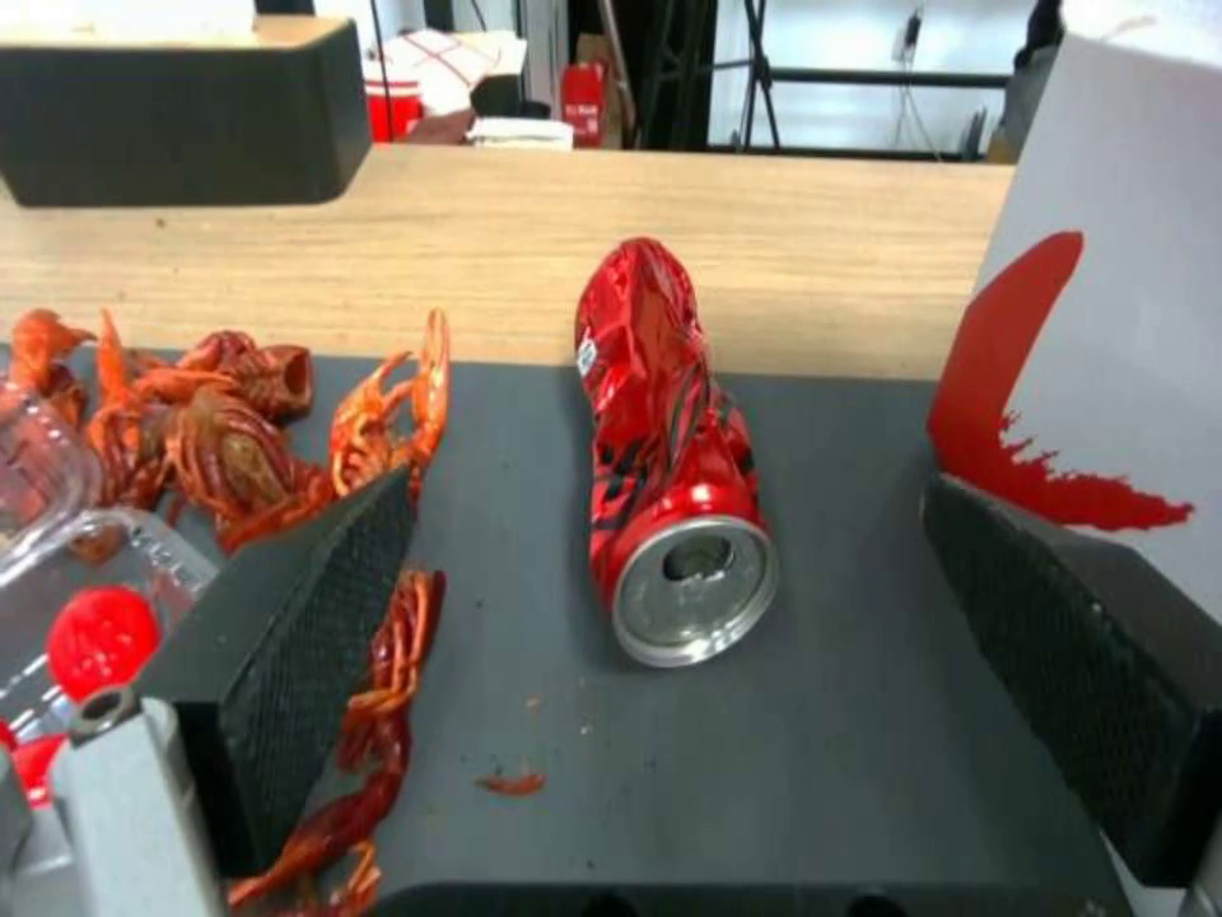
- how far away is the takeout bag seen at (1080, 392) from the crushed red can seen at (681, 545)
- 114 mm
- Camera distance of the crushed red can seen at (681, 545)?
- 191 mm
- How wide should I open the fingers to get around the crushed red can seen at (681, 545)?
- 56 mm
